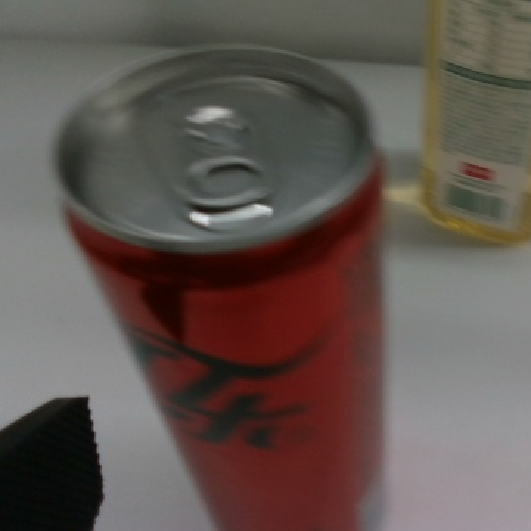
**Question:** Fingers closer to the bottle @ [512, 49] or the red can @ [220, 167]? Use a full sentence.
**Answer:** Out of the red can @ [220, 167] and the bottle @ [512, 49], the TCP is closer to the red can.

